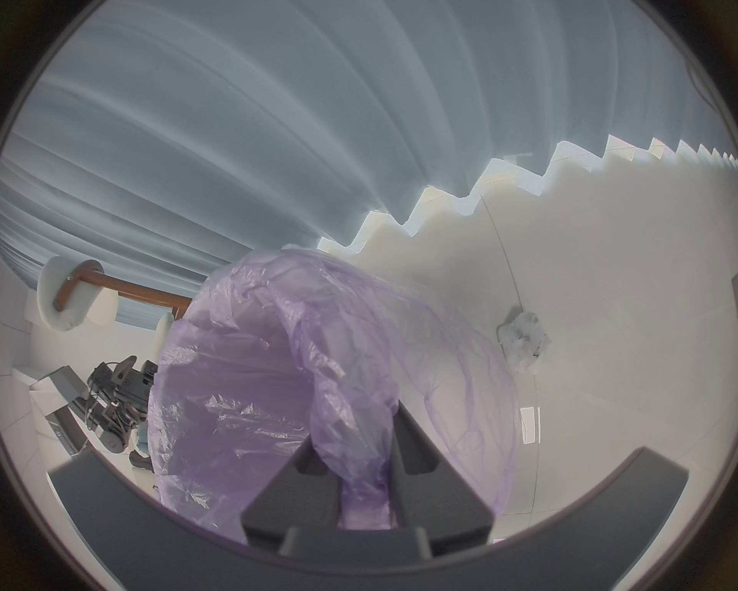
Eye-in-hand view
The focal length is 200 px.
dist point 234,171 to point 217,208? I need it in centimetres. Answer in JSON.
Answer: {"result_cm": 15}
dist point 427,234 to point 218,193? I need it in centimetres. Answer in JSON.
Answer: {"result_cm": 58}
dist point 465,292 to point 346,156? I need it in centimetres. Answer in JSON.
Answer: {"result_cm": 38}
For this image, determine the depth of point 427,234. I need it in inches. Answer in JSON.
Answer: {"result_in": 21}
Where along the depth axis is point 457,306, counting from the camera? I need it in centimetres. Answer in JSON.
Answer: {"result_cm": 43}
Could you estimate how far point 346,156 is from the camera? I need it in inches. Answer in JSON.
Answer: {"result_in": 13}
